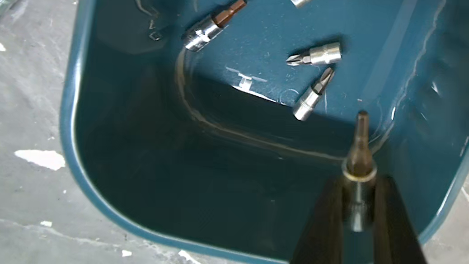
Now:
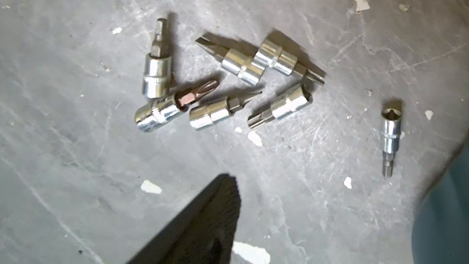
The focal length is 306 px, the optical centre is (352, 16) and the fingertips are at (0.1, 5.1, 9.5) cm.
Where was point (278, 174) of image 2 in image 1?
[34, 74]
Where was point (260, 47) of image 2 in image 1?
out of view
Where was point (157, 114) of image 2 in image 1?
out of view
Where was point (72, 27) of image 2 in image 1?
out of view
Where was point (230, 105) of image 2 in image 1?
out of view
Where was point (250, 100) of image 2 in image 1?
out of view
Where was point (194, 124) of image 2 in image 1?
out of view
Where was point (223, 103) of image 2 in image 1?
out of view
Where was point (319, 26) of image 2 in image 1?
out of view
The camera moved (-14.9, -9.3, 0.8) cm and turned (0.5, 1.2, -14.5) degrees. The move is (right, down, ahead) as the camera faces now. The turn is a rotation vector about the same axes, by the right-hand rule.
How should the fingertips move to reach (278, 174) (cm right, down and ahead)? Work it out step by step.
Same point in image 1: (34, 74)
Lens distortion: small
With the camera's turn undone = (34, 74) rotated by (-0.5, -1.2, 14.5) degrees = (15, -6)
Parallax in x = 15 - 278 = -263 px
Pixels from centre = 15 - 352 = -337 px
Depth = (focal length · move right - pixels from centre · move ahead) / parallax = (306 · (-14.9) - (-337) · 0.8) / (-263) = (-4559.4 - (-269.6)) / (-263) = -4289.8 / (-263) = 16.3 cm
Right of the camera ≈ -4.0 cm
Down from the camera ≈ 7.9 cm
From the fingertips = (right, down, depth) - fingertips = (-4.0, 7.9, 16.3) - (0.1, 5.1, 9.5) = (-4.1, 2.8, 6.8) cm
Between the fingers? no
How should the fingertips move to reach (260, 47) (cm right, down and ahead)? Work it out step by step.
Same point in image 1: out of view, so can't triangulate
Estimated depth ≈ 13.8 cm
Right of the camera = (x - centre x) · depth / focal length = (260 - 352) · 13.8 / 306 = -4.1 cm
Down from the camera = (y - centre y) · depth / focal length = (47 - 16) · 13.8 / 306 = 1.4 cm
From the fingertips = (right, down, depth) - fingertips = (-4.1, 1.4, 13.8) - (0.1, 5.1, 9.5) = (-4.2, -3.7, 4.3) cm
Between the fingers? no
